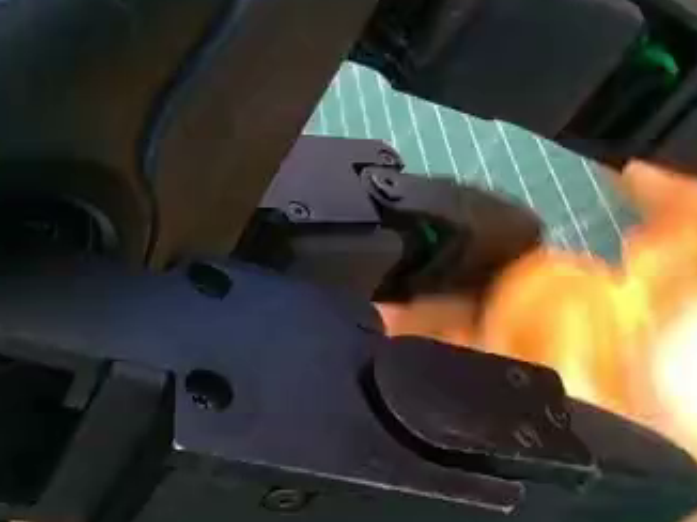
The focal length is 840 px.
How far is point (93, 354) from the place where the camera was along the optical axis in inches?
2.52

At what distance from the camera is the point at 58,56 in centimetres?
6.0

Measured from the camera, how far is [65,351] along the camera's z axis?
63mm

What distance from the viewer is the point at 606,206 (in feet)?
0.823

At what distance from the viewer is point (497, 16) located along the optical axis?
108mm

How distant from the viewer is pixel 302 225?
14.0 cm

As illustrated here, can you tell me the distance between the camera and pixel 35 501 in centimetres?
6.9

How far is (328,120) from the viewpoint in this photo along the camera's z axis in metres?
0.377
